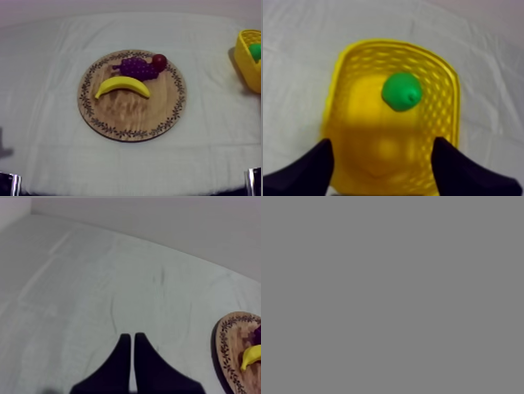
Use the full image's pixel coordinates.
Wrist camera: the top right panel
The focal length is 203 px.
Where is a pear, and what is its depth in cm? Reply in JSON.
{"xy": [401, 91], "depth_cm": 30.0}
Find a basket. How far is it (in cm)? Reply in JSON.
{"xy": [447, 70], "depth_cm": 28.3}
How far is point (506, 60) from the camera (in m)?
0.432
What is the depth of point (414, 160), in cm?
32.3
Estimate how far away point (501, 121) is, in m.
0.388
